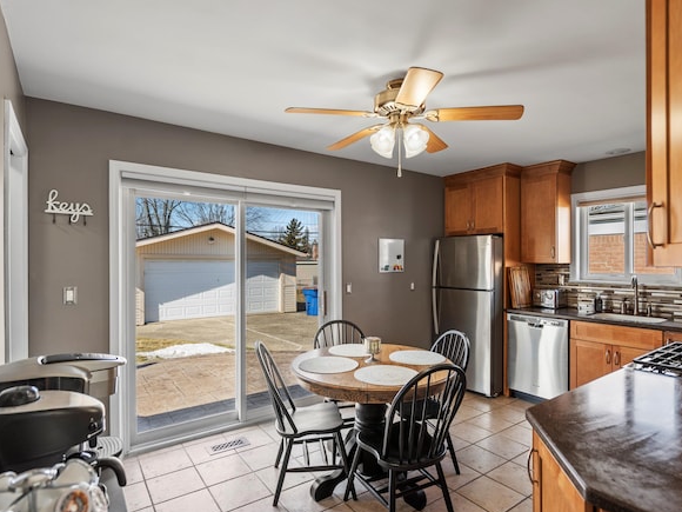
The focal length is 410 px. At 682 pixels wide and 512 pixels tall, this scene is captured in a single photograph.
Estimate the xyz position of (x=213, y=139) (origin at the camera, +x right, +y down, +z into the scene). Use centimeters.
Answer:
(-102, -93, 330)

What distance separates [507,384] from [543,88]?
9.91ft

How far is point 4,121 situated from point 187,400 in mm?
2399

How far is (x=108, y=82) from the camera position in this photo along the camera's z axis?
242cm

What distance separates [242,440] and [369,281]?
6.22 ft

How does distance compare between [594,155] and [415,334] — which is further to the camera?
[415,334]

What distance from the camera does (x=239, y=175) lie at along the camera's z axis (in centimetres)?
342

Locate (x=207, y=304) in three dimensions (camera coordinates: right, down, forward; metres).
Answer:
(-1.11, 0.40, 3.41)

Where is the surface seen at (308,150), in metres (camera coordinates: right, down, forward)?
(-0.29, -0.97, 3.77)

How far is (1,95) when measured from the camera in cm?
176

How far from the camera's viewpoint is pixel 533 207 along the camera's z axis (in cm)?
432

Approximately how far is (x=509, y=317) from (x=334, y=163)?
95.2 inches

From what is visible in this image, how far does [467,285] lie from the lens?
4.35 m

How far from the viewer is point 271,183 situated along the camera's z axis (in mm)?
3585

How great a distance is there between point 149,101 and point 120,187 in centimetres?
64

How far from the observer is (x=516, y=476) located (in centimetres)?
264

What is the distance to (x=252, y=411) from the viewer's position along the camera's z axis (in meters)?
3.58

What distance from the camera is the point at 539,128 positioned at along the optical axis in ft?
10.2

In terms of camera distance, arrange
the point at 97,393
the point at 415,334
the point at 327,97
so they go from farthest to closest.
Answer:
the point at 415,334
the point at 327,97
the point at 97,393

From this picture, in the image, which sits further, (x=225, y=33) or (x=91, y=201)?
(x=91, y=201)

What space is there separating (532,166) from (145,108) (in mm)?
3678

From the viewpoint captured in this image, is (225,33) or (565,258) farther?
(565,258)

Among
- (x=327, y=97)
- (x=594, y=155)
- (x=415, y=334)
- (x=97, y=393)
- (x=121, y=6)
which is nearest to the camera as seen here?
(x=121, y=6)
